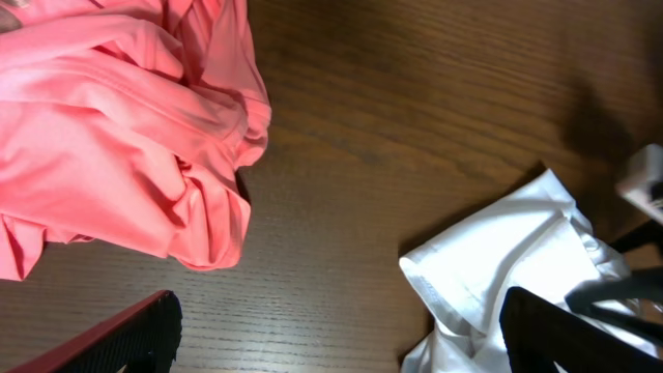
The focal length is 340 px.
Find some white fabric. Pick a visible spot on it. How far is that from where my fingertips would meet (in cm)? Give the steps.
Where the fingertips would meet: at (330, 306), depth: about 9.5 cm
White fabric: at (523, 244), depth: about 27.5 cm
Ahead = object depth - fingertip depth = 27.5 - 9.5 = 18.0 cm
Right of the fingertips: about 15.7 cm
Down from the fingertips: about 1.3 cm
Distance = sqrt(ahead^2 + right^2 + down^2) = sqrt(18.0^2 + 15.7^2 + 1.3^2) = 23.9 cm
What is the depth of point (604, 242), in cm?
28.2
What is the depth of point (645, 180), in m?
0.206
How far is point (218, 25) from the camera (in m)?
0.207
